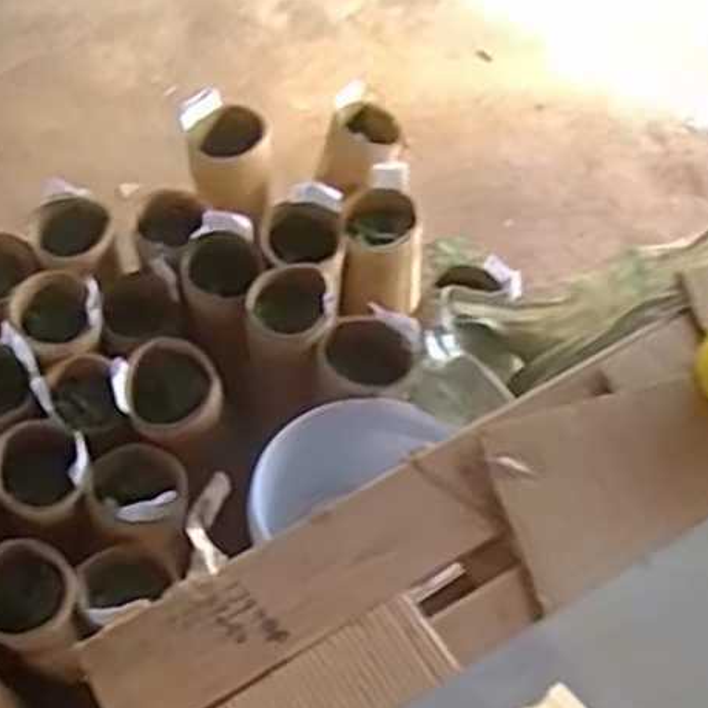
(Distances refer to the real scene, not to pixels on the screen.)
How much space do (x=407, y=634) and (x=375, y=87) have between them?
1.53 meters

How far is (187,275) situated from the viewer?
54.91 inches

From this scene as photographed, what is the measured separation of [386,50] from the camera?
6.908 feet

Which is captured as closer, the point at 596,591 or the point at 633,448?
the point at 596,591

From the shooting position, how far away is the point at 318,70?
2.10 metres

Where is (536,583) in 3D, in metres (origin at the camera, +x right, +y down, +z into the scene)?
(0.138, 0.175, 0.739)

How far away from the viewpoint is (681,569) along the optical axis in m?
0.74

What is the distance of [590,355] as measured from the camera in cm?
88.3

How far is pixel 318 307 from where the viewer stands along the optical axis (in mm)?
1327

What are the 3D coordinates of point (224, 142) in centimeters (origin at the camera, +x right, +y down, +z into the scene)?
(-19.8, -32.2, 148.3)

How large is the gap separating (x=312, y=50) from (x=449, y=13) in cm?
34.1

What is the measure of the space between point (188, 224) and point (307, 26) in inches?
38.87

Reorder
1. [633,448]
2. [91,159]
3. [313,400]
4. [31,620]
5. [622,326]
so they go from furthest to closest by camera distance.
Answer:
[91,159] → [313,400] → [31,620] → [622,326] → [633,448]

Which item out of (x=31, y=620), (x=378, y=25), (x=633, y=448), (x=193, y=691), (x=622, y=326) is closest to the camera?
(x=193, y=691)

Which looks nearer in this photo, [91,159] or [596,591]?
[596,591]

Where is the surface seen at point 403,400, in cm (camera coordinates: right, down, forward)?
(6.5, 6.2, 128.4)

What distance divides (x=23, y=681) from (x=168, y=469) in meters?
0.36

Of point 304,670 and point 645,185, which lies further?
point 645,185

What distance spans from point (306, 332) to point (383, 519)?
58.1 cm

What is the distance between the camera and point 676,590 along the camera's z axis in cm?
73.5

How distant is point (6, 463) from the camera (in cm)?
125.4

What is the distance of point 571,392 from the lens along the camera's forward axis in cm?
83.2

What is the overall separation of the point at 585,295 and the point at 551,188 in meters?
0.78
